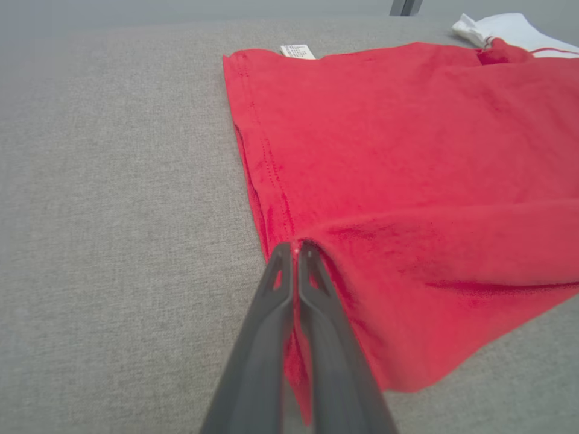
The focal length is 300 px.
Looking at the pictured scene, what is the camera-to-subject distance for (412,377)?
0.417 feet

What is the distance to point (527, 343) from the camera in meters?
0.144

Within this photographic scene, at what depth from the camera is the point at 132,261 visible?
155 millimetres

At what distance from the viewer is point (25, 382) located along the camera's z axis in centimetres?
12.6

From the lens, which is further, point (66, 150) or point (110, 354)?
point (66, 150)

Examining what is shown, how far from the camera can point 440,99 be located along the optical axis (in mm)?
231

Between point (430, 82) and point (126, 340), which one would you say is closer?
point (126, 340)

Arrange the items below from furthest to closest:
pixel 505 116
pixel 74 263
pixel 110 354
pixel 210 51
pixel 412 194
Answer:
pixel 210 51
pixel 505 116
pixel 412 194
pixel 74 263
pixel 110 354

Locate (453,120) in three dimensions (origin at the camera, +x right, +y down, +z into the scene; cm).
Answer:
(12.3, -7.2, 21.8)

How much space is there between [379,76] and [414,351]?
211mm

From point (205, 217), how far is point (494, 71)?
26.6 centimetres

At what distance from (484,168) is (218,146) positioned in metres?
0.179

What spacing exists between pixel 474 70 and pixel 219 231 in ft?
0.824

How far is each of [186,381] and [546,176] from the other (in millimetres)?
253

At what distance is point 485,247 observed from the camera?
14.2 cm

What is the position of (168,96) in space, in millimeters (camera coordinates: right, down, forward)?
(-91, -91, 228)

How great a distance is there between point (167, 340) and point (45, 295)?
0.068 m

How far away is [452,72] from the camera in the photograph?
24.8 centimetres

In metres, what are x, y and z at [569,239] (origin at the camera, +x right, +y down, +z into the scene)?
(0.156, 0.012, 0.154)

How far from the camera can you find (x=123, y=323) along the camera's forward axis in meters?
0.140

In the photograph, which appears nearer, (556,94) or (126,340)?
(126,340)

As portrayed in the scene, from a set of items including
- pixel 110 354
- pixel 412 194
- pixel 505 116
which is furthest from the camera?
pixel 505 116

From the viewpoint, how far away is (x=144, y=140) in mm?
201
